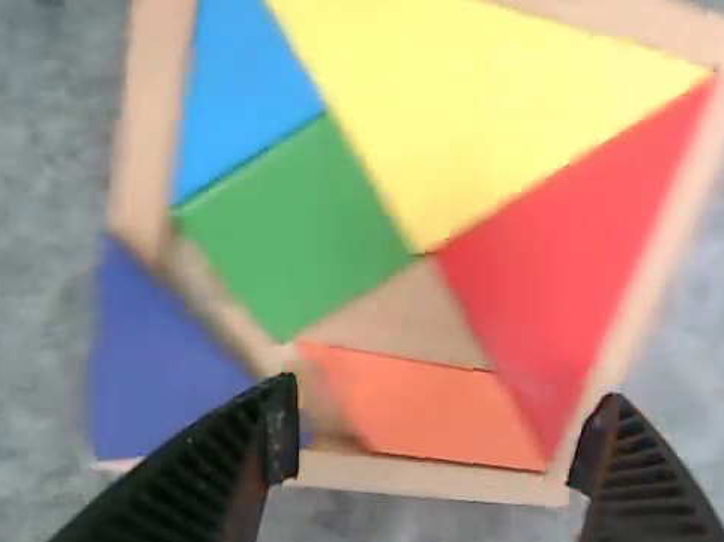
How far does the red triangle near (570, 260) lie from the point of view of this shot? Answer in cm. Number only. 15.2
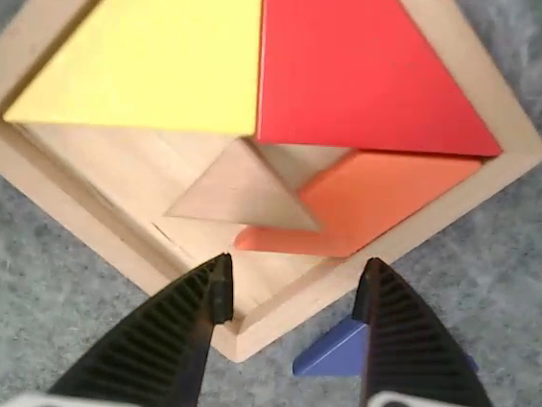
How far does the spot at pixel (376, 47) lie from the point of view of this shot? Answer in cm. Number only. 11.0
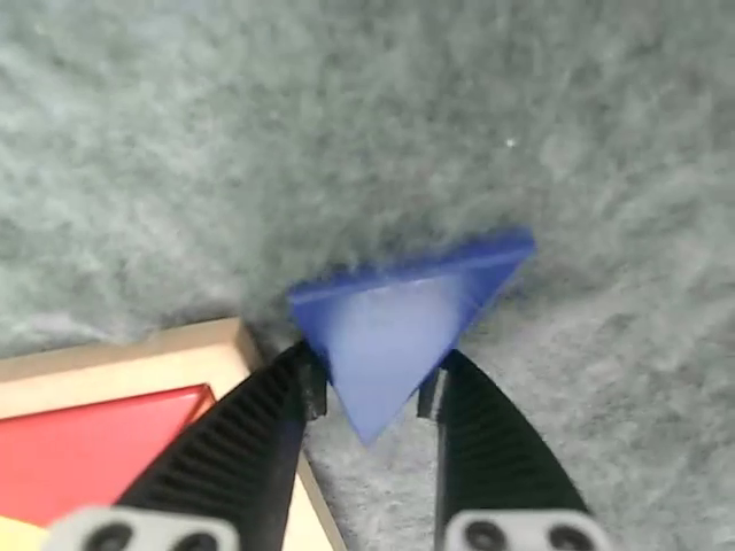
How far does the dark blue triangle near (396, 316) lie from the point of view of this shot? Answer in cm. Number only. 10.3
